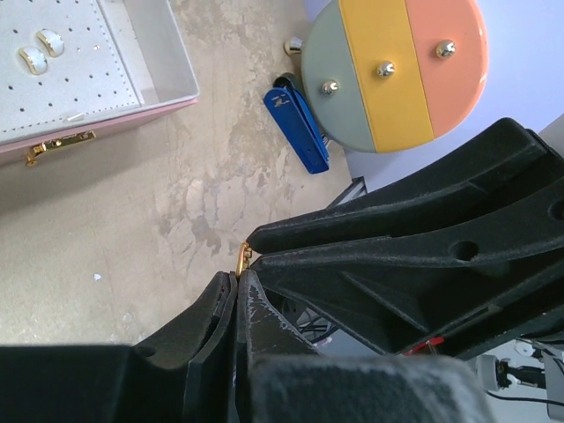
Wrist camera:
Q: The spot at pixel (427, 18) is less than 100 cm from camera, true?
A: Yes
Q: If I'm looking through this camera, how far away is the spot at pixel (560, 51)? I need it in cm. Round it.
A: Relative to the camera, the spot at pixel (560, 51) sits at a depth of 55 cm.
Q: Looking at this photo, what's the depth of the spot at pixel (550, 162)? I need it in cm. Round it.
A: In camera coordinates, the spot at pixel (550, 162) has a depth of 15 cm.
